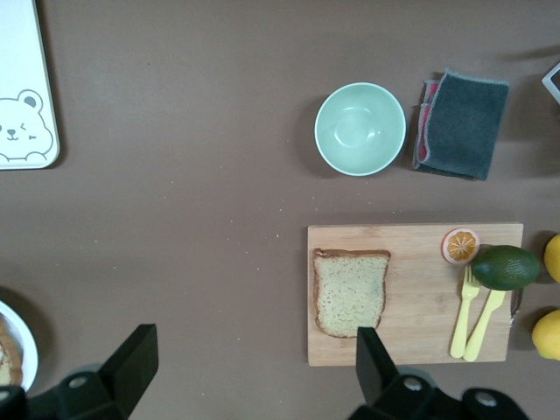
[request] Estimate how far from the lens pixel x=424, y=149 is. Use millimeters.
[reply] 466mm
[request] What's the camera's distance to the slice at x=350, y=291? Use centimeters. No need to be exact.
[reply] 52cm
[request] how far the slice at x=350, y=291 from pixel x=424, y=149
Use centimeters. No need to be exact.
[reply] 24cm
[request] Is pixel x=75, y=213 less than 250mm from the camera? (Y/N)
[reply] N
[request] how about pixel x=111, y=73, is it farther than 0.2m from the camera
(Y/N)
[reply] Y
